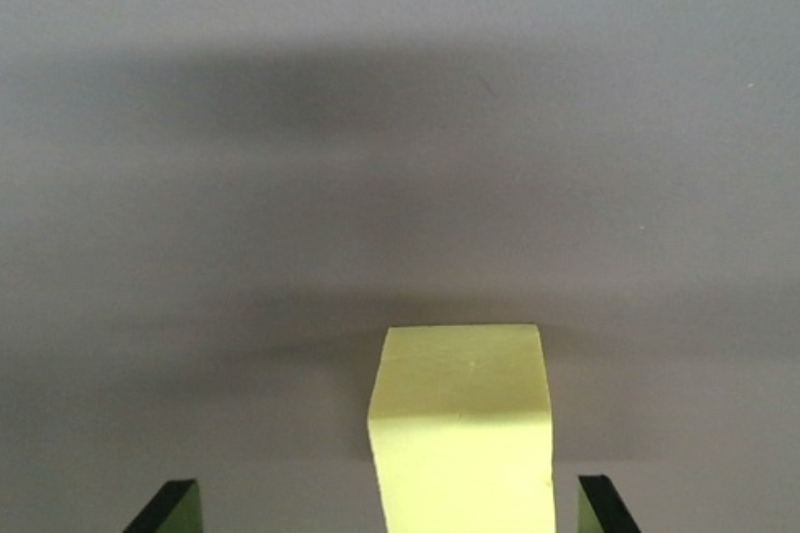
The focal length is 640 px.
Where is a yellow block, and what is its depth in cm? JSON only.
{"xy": [458, 408], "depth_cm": 21.8}
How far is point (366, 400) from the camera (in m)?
0.281
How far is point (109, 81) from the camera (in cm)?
22.7
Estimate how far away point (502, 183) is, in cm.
23.4
